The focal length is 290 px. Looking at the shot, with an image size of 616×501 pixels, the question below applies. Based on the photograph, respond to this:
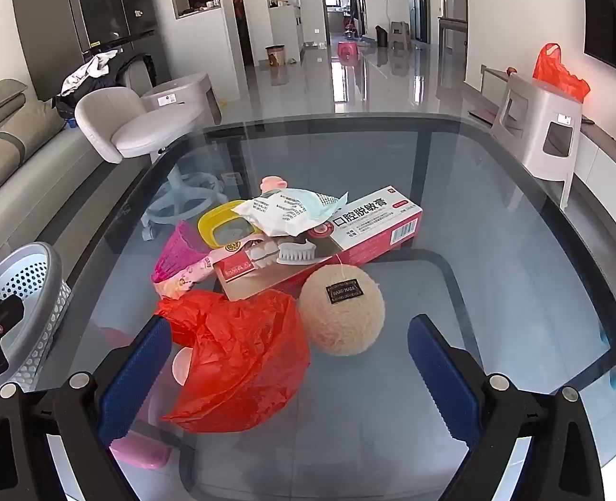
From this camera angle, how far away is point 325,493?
15.6 centimetres

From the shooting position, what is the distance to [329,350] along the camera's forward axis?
20.7 cm

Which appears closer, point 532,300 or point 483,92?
point 532,300

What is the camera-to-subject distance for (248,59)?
130.12 inches

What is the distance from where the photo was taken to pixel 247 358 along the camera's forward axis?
13.8 cm

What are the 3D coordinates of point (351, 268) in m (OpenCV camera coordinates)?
(0.034, 0.014, 0.231)

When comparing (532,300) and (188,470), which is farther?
(532,300)

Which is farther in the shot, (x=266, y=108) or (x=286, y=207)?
(x=266, y=108)

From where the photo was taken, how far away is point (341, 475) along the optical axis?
165 millimetres

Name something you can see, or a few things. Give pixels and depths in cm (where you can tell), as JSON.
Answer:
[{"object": "white wrapper", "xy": [288, 212], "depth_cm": 25.5}, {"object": "red-and-white toothpaste box", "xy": [377, 224], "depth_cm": 27.2}, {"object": "crumpled red plastic bag", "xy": [235, 362], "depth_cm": 14.5}, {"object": "glass table", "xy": [503, 262]}, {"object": "beige round sponge", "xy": [341, 311], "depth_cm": 20.5}, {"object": "yellow lid", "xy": [223, 229], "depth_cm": 33.5}]

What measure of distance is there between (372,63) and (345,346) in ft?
13.52

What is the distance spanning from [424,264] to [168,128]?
74.0cm

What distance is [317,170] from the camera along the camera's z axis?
1.473ft

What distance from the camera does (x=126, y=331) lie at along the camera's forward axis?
0.25 m

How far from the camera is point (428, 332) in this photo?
0.09 metres

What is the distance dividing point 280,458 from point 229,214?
27.1 cm

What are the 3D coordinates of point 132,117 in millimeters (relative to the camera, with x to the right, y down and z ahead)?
(-618, -471, 825)

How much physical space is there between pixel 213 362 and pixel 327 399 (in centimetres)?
10.1
